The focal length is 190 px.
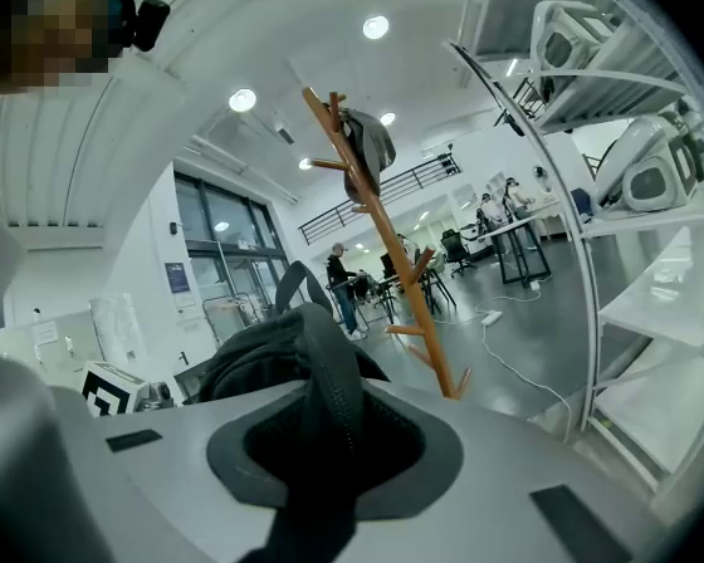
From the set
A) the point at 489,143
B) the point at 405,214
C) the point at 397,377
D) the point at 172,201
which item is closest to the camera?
the point at 397,377

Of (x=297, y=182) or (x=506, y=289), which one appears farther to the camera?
(x=297, y=182)

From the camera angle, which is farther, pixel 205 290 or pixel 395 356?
pixel 205 290

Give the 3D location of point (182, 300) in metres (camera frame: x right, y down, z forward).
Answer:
(-2.283, 0.258, 1.998)

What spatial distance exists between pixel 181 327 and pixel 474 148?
7146 millimetres

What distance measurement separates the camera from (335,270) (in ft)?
9.937

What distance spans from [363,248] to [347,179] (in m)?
5.475

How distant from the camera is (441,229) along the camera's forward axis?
537.0cm

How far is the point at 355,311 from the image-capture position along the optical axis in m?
3.042

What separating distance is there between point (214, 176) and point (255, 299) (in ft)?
10.096

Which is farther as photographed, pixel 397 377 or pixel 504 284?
pixel 504 284

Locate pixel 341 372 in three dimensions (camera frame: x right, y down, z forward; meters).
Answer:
(-0.005, 0.048, 0.093)

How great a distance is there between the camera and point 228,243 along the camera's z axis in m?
3.536

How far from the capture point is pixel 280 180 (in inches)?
202.16

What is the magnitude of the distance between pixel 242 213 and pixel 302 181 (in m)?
2.387

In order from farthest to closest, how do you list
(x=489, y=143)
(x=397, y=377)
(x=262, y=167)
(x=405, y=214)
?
(x=405, y=214) > (x=262, y=167) > (x=489, y=143) > (x=397, y=377)

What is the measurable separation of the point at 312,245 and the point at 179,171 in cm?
421.2

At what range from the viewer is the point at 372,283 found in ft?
10.095

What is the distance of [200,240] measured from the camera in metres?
2.789

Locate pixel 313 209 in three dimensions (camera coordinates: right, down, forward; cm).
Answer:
(-127.2, -244.9, 606.0)

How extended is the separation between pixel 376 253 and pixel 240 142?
4693mm

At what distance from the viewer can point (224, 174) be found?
361.1cm

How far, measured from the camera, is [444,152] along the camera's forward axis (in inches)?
201.71
